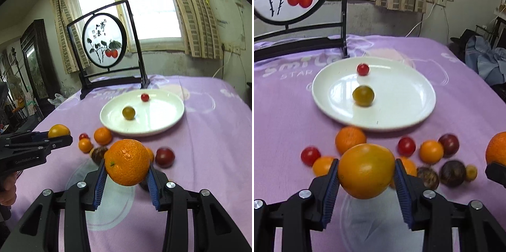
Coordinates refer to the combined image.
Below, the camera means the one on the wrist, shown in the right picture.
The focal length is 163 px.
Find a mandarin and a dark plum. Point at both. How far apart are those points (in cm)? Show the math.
Mandarin: pixel (350, 138), depth ≈ 22.6 cm
Dark plum: pixel (449, 144), depth ≈ 23.6 cm
Difference across the image ≈ 15.5 cm
Depth difference = 23.6 − 22.6 = 1.0 cm
Distance = √(difference across the image² + depth difference²) = √(15.5² + 1.0²) = 15.5 cm
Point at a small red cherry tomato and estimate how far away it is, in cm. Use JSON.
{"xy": [363, 69], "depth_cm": 37.9}
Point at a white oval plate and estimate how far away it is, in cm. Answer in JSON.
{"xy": [395, 119], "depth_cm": 29.6}
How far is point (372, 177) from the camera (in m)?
0.095
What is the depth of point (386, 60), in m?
0.411
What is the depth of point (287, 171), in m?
0.217
